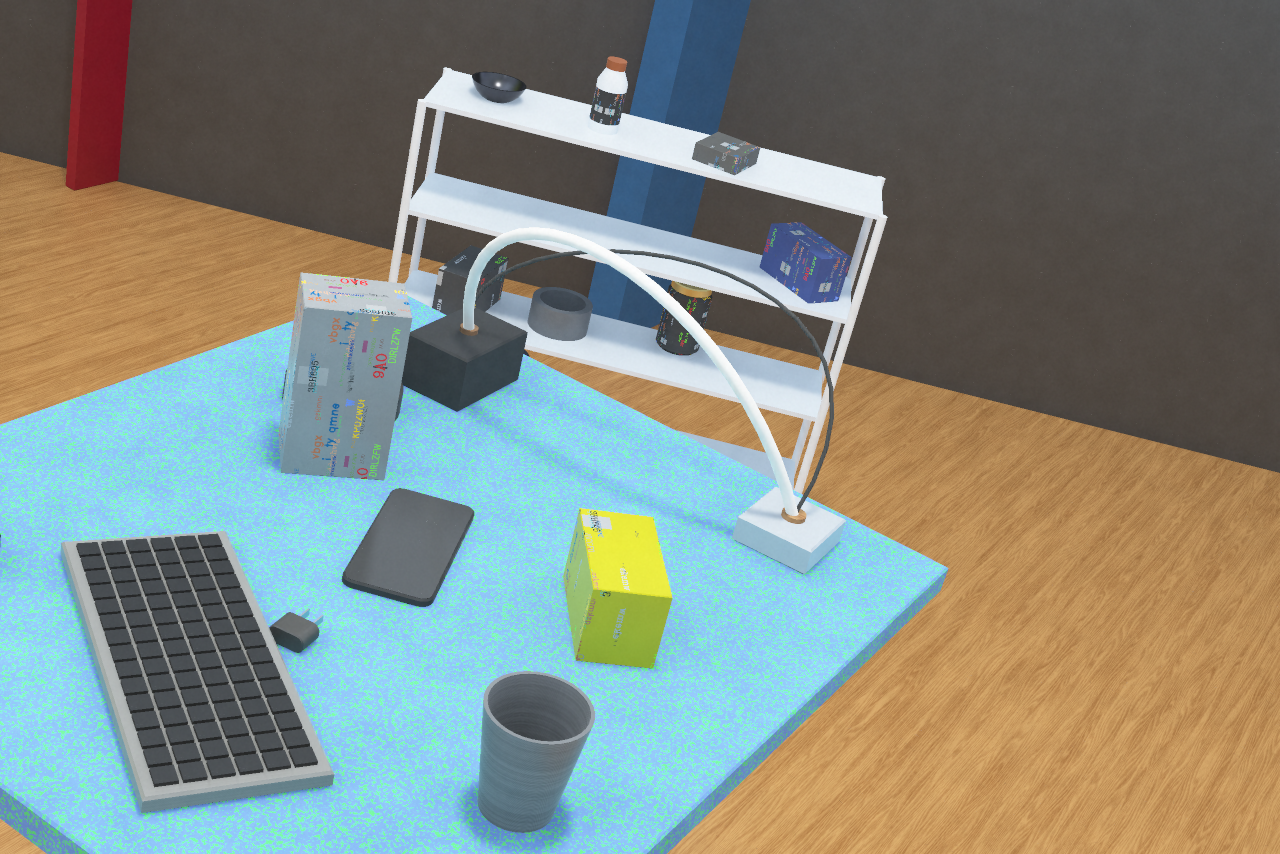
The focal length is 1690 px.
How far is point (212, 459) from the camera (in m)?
1.503
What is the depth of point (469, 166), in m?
4.077
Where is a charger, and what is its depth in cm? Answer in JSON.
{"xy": [295, 631], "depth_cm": 128.7}
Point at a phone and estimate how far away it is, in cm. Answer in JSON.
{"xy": [409, 547], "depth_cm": 143.5}
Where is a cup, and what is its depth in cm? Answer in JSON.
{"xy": [524, 764], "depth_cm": 113.2}
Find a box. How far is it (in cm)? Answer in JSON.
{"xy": [343, 376], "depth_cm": 147.2}
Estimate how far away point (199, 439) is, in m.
1.527
